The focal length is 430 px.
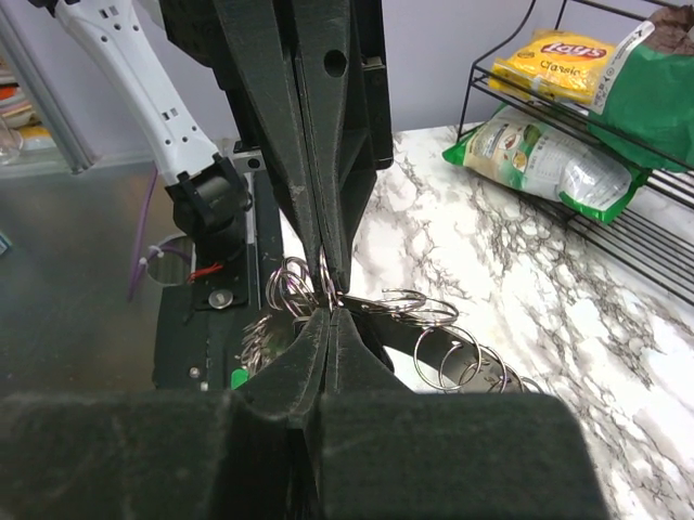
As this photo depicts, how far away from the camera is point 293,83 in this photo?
0.499ft

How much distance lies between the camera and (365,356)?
0.098 metres

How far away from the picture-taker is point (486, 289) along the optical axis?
1.814ft

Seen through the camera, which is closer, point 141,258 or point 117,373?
point 117,373

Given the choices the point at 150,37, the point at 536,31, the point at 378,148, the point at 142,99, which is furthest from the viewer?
the point at 536,31

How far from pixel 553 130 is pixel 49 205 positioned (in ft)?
2.557

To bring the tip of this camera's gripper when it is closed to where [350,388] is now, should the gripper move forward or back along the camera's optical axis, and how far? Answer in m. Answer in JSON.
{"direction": "back", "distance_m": 0.069}

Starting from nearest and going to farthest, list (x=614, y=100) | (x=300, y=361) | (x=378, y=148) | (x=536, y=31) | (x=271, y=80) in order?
(x=300, y=361) → (x=271, y=80) → (x=378, y=148) → (x=614, y=100) → (x=536, y=31)

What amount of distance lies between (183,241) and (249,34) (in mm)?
518

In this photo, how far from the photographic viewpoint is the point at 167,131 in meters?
0.453

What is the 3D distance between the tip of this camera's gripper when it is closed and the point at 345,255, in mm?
24

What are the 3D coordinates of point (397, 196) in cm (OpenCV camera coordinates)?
(7.5, -10.4, 67.6)

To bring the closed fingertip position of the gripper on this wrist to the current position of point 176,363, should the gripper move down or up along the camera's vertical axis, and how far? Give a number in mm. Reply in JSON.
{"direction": "down", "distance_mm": 97}

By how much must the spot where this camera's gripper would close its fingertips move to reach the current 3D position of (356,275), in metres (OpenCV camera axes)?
(0.015, -0.002, 0.423)

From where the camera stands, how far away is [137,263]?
589mm

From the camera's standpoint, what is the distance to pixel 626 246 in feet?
1.947

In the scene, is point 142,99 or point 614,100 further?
point 614,100

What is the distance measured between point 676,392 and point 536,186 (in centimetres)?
30.4

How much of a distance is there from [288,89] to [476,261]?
48.0cm

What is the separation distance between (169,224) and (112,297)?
5.55 inches

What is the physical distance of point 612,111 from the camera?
1.585 ft

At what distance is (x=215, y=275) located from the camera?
22.36 inches

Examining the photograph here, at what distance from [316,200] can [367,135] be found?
0.171 feet

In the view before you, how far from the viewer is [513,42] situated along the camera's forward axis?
73.5cm

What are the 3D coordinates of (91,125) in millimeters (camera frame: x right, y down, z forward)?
(-441, -234, 718)

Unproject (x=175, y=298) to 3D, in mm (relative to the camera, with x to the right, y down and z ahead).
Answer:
(-226, 47, 549)

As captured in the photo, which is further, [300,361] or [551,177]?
[551,177]
